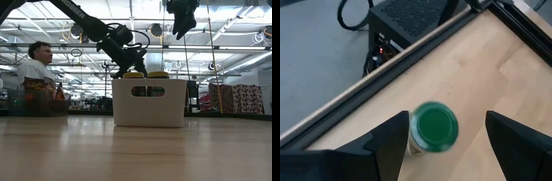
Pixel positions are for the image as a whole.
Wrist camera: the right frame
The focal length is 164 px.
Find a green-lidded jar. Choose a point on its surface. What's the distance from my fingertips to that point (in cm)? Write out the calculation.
Where the fingertips would meet: at (447, 120), depth ≈ 11.0 cm
Green-lidded jar: at (432, 128), depth ≈ 13.6 cm
Forward = object depth - fingertip depth = 13.6 - 11.0 = 2.6 cm
Right of the fingertips ≈ -1.0 cm
Down from the fingertips ≈ 1.1 cm
Straight-line distance = √(forward² + right² + down²) = √(2.6² + (-1.0)² + 1.1²) = 3.0 cm
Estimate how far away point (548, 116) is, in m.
0.35
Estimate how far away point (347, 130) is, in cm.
20.6
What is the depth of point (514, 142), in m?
0.07
